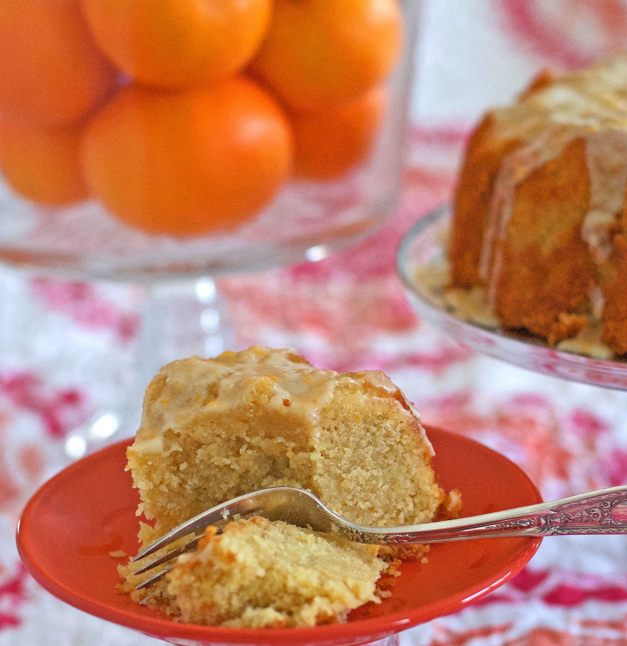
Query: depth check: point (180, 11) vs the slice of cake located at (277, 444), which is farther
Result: Point (180, 11)
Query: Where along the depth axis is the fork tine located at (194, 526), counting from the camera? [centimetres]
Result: Around 33.4 centimetres
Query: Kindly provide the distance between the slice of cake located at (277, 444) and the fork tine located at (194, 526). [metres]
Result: Around 0.032 metres
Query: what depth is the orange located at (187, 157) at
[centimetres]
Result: Around 45.2 centimetres
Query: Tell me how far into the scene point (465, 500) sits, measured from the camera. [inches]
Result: Around 14.3 inches
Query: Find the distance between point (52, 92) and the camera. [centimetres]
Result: Around 44.5 centimetres
